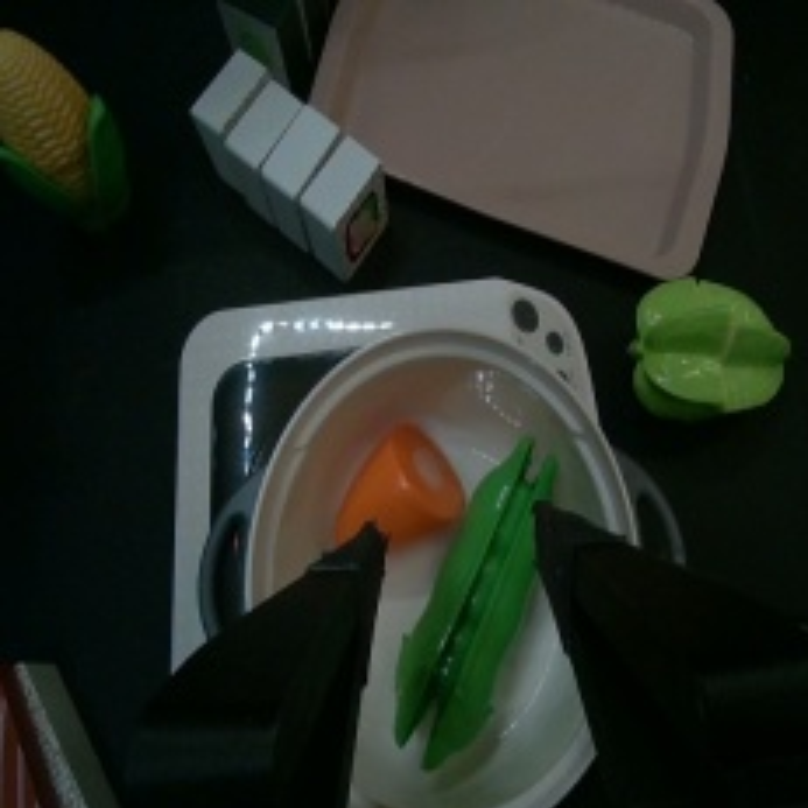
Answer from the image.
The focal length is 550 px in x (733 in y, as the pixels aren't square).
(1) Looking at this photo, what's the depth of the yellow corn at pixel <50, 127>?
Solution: approx. 23.0 centimeters
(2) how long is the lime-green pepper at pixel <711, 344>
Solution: approx. 6.9 centimeters
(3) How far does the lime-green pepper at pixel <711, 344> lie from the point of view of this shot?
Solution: approx. 23.2 centimeters
